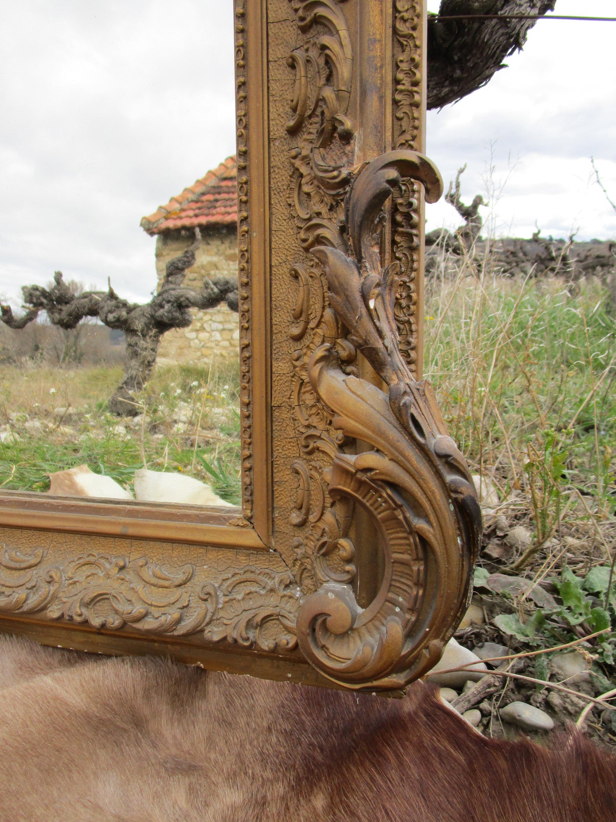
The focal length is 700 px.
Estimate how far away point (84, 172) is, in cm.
60.7
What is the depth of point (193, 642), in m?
0.508
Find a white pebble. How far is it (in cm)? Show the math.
Pixel: (526, 717)
Edge pixels: (501, 709), (553, 725)
Apparent size = sqrt((553 - 501)^2 + (725 - 709)^2) = 54 px
Physical size: about 4.0 cm
Distance = focal length * physical size / apparent size = 700 * 4.0 / 54 = 51.9 cm
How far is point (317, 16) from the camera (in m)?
0.460
